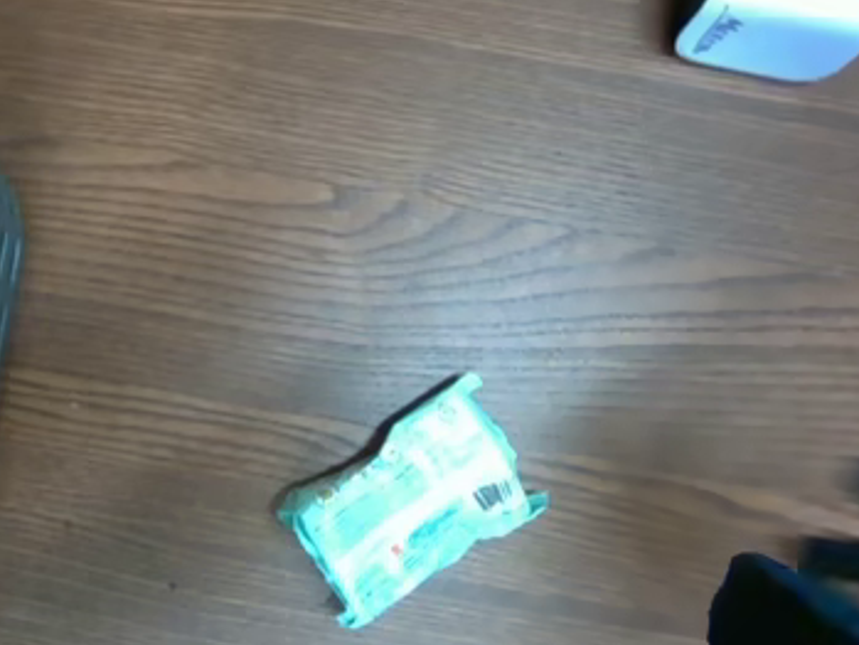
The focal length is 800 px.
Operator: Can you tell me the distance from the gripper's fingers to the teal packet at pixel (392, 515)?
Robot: About 29.8 cm.
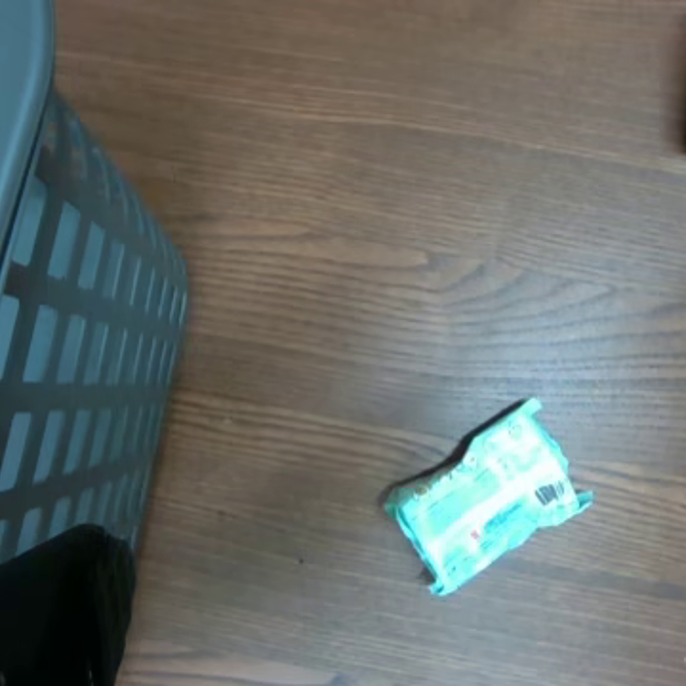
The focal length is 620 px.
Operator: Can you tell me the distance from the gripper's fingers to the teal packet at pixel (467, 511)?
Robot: About 29.7 cm.
